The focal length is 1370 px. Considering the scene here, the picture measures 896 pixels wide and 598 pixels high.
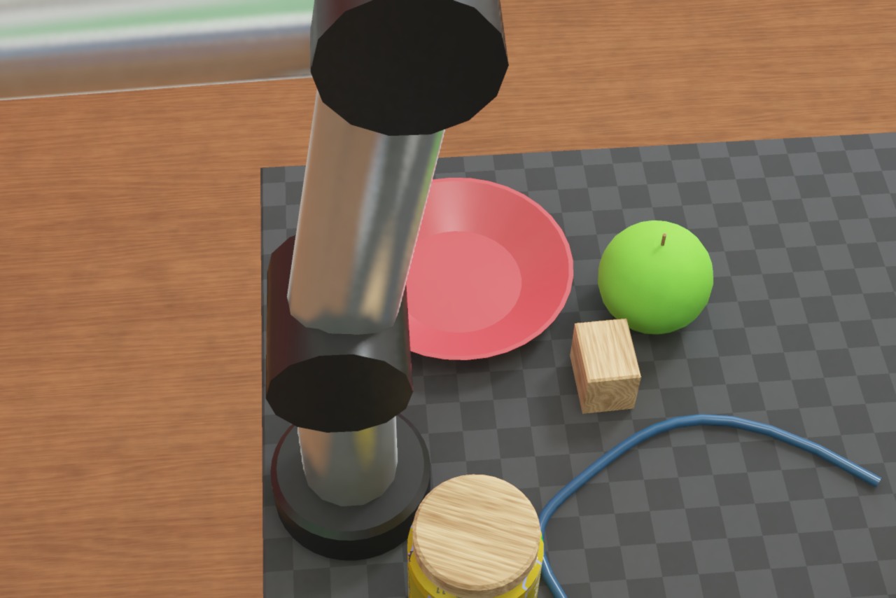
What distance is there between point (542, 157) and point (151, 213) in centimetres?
123.3

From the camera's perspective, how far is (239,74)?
0.552 metres

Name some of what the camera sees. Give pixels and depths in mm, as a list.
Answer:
- block (605, 365): 870 mm
- jar (474, 542): 719 mm

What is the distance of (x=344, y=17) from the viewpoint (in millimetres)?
491

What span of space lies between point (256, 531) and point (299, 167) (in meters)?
0.908

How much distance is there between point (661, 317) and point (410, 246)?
300 millimetres

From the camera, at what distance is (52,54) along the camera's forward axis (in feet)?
1.843

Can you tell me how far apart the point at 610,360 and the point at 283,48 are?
0.403 metres

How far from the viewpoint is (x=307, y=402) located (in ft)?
2.288

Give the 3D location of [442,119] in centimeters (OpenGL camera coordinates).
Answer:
(-0.2, 7.0, -53.7)

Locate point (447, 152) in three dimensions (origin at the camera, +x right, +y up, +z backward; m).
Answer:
(-0.001, 0.238, -2.223)

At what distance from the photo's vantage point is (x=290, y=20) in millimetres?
525

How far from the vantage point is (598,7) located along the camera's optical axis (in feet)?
7.980

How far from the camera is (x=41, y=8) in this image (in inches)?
21.94

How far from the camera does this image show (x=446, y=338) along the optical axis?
0.920m

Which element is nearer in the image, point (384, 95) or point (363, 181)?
point (384, 95)

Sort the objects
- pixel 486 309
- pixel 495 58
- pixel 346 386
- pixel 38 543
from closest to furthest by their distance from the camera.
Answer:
pixel 495 58 → pixel 346 386 → pixel 486 309 → pixel 38 543

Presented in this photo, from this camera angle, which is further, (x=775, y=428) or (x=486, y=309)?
(x=486, y=309)
